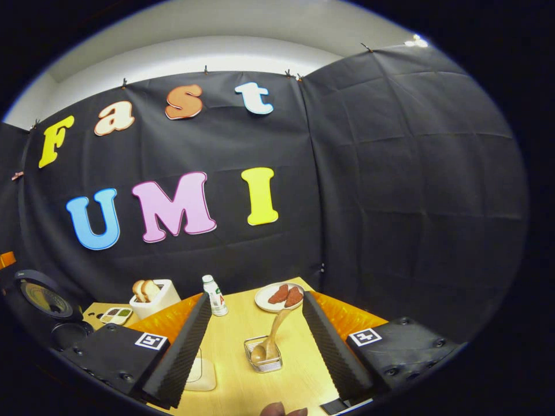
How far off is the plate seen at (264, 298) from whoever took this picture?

About 65.6 centimeters from the camera.

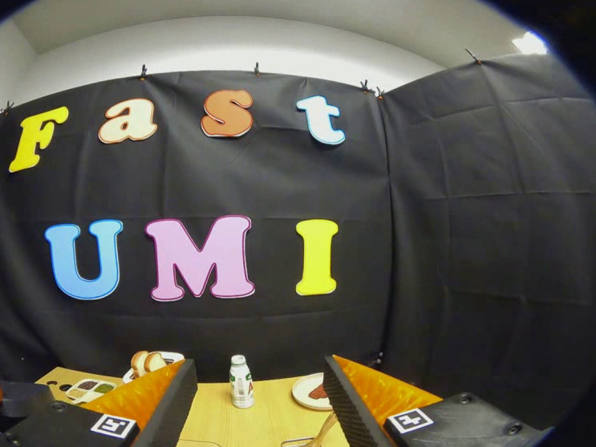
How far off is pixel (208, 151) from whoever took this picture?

About 87.9 centimeters from the camera.

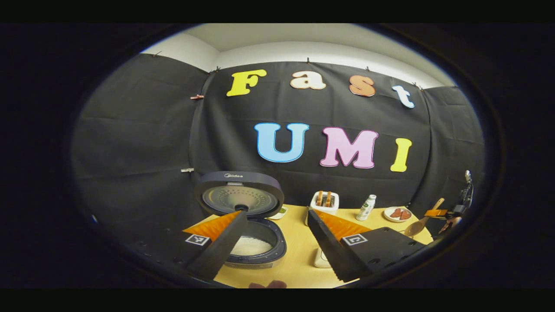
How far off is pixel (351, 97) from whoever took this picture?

About 71.1 centimeters from the camera.

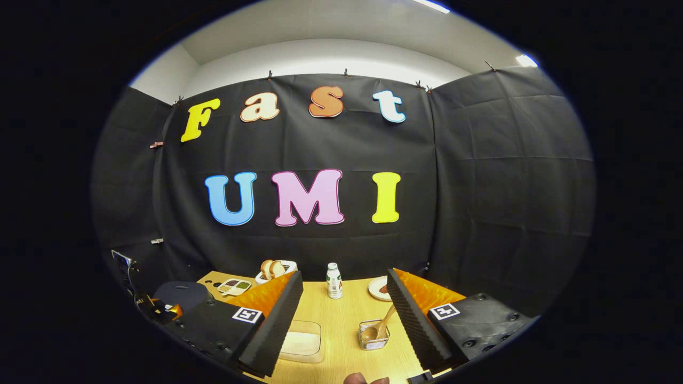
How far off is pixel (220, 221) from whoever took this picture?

About 76.7 centimeters from the camera.

